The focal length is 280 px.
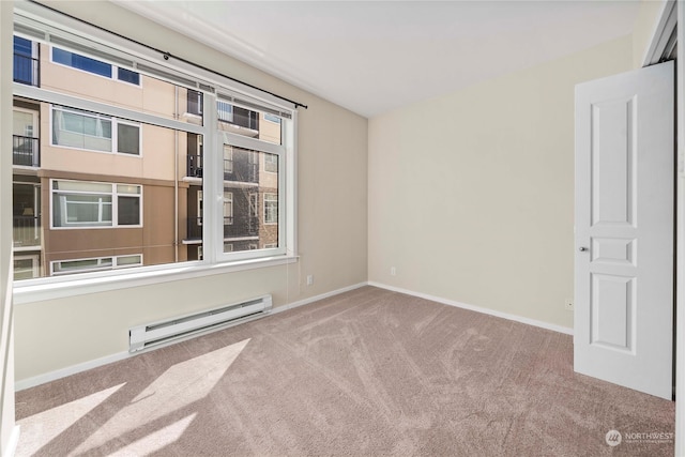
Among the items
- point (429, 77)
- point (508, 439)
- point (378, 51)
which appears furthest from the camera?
point (429, 77)

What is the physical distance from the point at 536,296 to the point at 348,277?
7.81 ft

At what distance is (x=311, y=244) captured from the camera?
3.78 metres

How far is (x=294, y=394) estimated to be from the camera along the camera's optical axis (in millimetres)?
1840

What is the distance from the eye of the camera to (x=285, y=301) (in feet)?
11.3

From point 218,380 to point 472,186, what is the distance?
10.8ft

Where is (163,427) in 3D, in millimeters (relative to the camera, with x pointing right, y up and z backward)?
(-989, -1098, -1547)

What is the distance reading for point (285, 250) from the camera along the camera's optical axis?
358cm

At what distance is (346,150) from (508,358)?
3212 mm

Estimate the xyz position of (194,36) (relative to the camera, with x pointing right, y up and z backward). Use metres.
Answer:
(-1.36, 1.75, -2.57)

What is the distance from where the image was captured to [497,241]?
3281 millimetres

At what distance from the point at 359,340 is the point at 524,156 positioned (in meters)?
2.62

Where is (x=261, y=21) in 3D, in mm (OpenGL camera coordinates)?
(-669, 1709, -2320)

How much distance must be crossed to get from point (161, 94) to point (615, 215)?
12.4 ft

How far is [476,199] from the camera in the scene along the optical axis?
342 cm

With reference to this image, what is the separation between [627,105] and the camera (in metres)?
1.89

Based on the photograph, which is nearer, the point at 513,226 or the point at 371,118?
the point at 513,226

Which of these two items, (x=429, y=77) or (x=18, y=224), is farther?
(x=429, y=77)

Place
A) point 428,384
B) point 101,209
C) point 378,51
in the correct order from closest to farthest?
point 428,384 < point 101,209 < point 378,51

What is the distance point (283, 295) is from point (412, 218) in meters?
2.09

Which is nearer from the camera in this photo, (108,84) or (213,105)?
(108,84)

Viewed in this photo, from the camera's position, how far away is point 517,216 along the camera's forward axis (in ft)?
10.2

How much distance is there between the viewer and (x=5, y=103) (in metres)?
1.34
